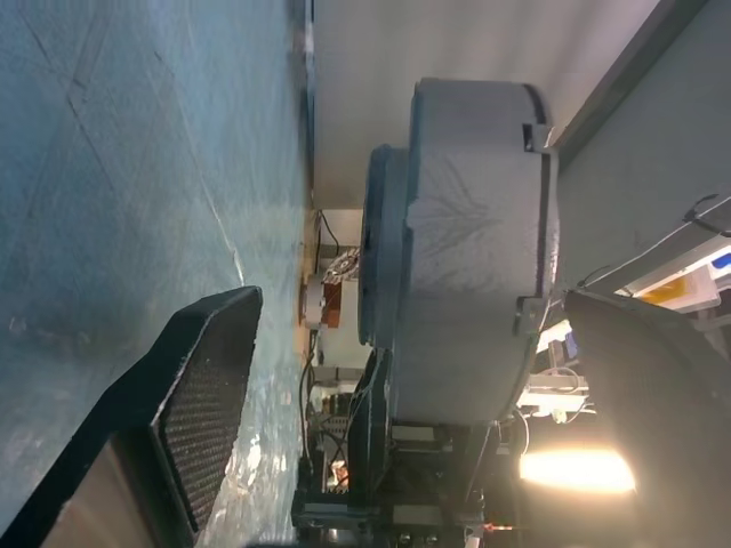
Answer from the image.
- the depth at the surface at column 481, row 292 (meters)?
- 0.090 meters
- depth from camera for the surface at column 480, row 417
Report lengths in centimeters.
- 11.4 centimeters
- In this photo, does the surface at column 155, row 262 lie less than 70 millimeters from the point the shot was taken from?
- no
